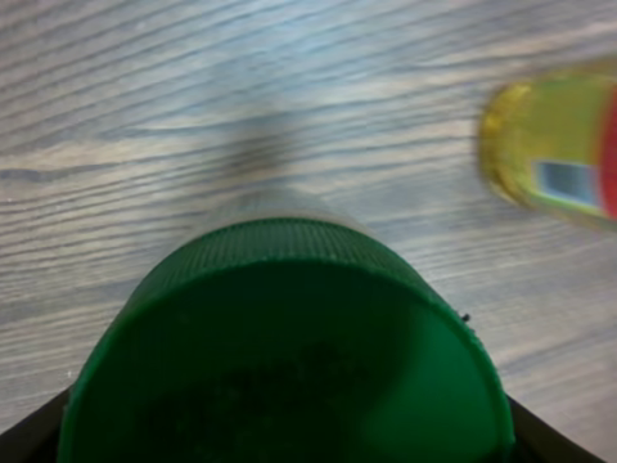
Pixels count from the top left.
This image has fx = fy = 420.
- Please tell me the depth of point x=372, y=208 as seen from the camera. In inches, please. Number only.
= 8.6
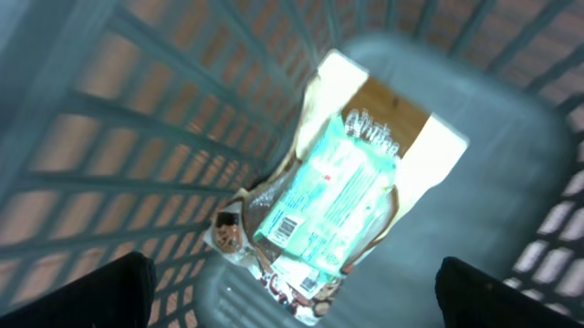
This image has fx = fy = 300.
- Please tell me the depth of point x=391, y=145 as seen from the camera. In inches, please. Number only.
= 10.3
